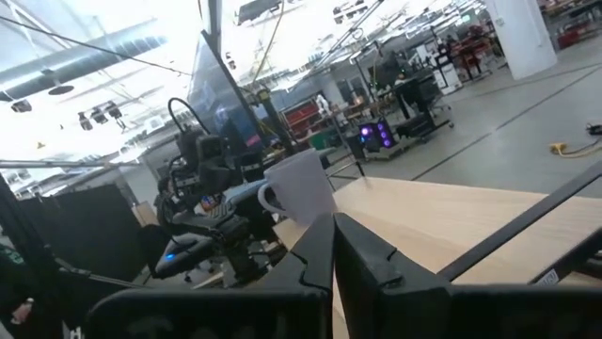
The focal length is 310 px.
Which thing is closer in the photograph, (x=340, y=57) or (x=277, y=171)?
(x=277, y=171)

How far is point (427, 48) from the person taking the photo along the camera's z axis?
15.020 feet

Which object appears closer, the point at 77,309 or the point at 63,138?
the point at 77,309

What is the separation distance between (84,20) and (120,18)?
34.4cm

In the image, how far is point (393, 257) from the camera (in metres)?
0.070

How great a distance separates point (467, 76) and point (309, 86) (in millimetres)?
2411

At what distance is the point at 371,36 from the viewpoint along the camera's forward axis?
178.67 inches

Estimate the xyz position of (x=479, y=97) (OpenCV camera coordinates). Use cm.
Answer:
(300.7, -124.5, 513.6)

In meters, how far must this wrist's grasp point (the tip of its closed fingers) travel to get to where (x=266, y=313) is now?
0.076

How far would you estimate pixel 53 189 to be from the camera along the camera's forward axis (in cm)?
402.9

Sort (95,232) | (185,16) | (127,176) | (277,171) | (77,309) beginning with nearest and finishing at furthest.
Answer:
1. (277,171)
2. (77,309)
3. (185,16)
4. (95,232)
5. (127,176)

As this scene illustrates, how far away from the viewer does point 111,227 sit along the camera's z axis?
3.962 meters

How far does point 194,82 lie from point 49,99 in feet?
11.991

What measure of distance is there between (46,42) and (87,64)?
0.380 m

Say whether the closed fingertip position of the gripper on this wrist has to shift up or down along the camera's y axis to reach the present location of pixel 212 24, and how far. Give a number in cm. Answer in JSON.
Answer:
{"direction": "up", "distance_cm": 152.3}

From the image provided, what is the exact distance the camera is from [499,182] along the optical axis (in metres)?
2.543

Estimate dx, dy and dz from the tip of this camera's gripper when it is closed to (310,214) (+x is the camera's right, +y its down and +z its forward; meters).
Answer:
(0.003, 0.047, 0.356)

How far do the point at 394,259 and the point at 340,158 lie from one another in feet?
15.563

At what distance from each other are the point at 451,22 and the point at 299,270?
17.936 feet

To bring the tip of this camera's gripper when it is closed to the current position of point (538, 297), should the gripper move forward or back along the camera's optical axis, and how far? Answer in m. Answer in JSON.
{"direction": "back", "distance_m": 0.075}

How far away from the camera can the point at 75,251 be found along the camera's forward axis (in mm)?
3419

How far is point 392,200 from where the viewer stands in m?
0.405

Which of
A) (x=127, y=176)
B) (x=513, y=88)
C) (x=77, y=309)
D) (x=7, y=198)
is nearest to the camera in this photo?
(x=7, y=198)

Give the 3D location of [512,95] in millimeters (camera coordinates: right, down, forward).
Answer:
(3046, -1091, 4376)

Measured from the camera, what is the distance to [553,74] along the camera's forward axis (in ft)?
14.003

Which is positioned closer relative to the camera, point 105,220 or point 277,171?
point 277,171

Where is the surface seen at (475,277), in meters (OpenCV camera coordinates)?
(0.115, 0.071, 0.201)
